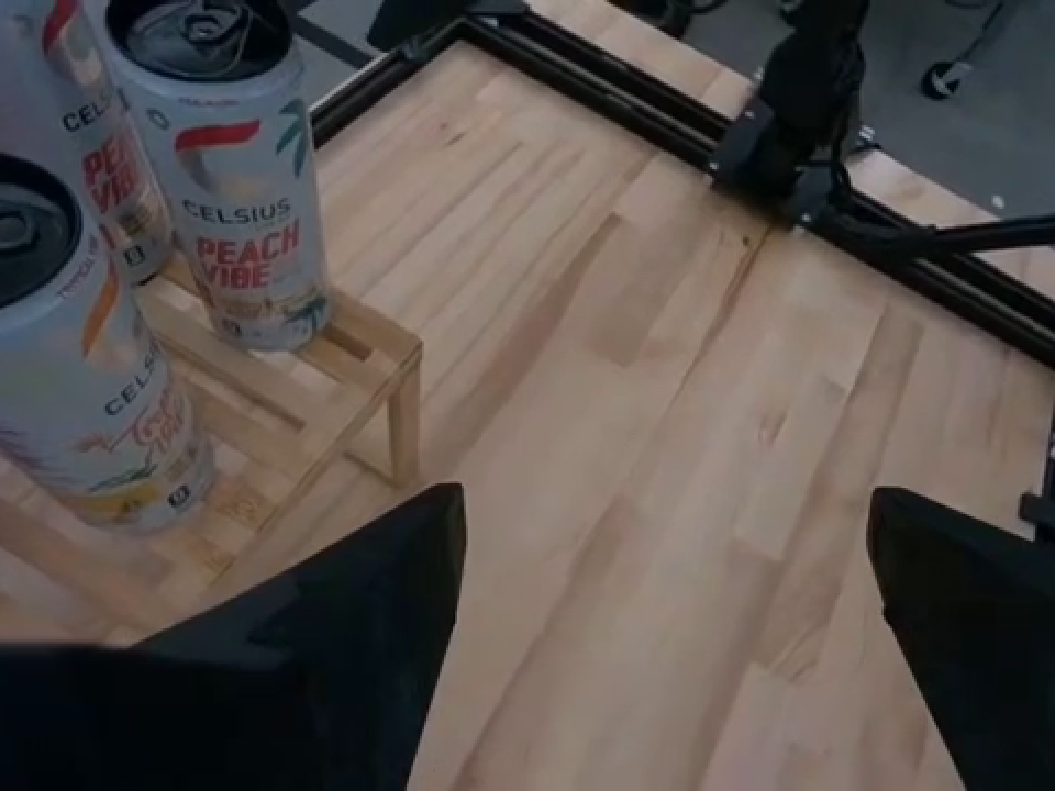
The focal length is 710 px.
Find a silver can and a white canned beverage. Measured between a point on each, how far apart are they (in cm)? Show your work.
Silver can: pixel (3, 53), depth: about 23.4 cm
White canned beverage: pixel (207, 64), depth: about 22.3 cm
Difference across the image: about 7.5 cm
Depth difference = 23.4 - 22.3 = 1.1 cm
Distance = sqrt(difference across the image^2 + depth difference^2) = sqrt(7.5^2 + 1.1^2) = 7.6 cm
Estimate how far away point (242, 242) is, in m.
0.275
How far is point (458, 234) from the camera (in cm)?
63.2
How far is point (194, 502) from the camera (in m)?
0.295
